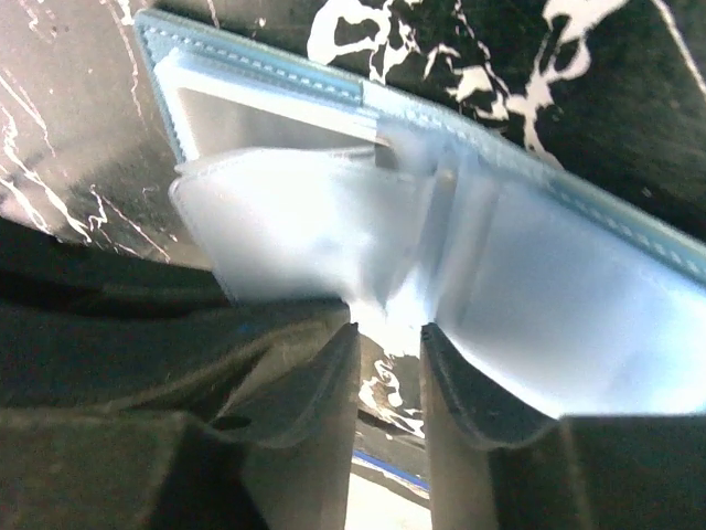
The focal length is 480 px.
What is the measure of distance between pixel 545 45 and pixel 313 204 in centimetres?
5.9

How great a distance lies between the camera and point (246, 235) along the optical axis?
11.7cm

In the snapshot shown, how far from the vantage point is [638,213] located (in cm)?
8.8

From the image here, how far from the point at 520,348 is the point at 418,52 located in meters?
0.079

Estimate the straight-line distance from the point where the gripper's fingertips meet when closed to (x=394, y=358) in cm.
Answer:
5.0

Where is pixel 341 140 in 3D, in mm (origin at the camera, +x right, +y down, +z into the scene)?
(-2, -28, 110)

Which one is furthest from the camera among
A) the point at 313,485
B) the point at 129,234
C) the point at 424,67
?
the point at 129,234

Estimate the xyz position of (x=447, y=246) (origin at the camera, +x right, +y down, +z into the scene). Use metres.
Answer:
(0.023, -0.004, 0.116)

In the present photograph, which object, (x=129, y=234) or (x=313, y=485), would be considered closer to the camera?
(x=313, y=485)

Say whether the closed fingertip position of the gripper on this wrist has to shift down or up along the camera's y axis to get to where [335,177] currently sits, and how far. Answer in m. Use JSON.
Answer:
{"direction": "up", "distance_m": 0.040}

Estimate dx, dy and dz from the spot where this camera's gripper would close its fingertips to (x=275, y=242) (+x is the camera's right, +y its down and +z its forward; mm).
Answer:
(-30, -26, -28)

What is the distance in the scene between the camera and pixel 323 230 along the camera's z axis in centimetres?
12.1

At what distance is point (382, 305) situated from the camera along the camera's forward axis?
0.477 feet

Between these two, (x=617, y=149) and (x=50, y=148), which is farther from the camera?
(x=50, y=148)

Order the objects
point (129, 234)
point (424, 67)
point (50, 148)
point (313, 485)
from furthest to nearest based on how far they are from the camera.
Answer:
point (129, 234) → point (50, 148) → point (424, 67) → point (313, 485)

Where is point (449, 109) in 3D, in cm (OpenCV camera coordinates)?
(2.0, -3.1, 9.6)

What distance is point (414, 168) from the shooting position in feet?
0.342

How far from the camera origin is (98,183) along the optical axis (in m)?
0.199

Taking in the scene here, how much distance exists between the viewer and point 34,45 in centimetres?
14.8

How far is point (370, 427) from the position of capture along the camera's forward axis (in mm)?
290

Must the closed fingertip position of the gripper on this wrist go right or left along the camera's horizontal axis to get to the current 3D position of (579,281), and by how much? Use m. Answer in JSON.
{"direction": "right", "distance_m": 0.038}

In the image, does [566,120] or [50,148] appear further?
[50,148]

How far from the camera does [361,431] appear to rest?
303 millimetres

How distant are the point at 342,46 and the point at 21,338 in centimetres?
7.6

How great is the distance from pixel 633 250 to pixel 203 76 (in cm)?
10.0

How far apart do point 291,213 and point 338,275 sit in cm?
2.8

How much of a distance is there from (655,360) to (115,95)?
0.162 metres
